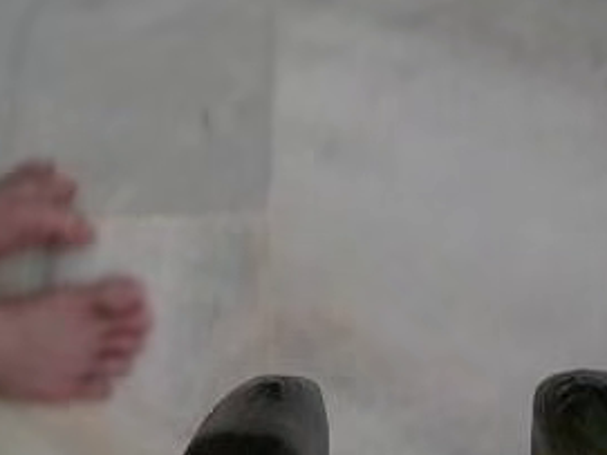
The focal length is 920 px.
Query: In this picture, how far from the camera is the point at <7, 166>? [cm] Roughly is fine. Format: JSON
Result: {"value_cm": 82}
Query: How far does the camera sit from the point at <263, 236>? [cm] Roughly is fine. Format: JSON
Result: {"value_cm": 73}
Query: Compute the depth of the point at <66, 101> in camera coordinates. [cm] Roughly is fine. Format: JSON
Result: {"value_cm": 82}
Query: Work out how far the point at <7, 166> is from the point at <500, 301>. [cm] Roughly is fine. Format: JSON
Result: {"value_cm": 44}
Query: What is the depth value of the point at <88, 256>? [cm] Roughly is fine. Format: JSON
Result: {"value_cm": 77}
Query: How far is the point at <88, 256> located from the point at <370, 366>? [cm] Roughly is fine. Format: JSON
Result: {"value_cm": 26}
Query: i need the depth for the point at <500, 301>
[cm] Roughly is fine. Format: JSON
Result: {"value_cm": 67}
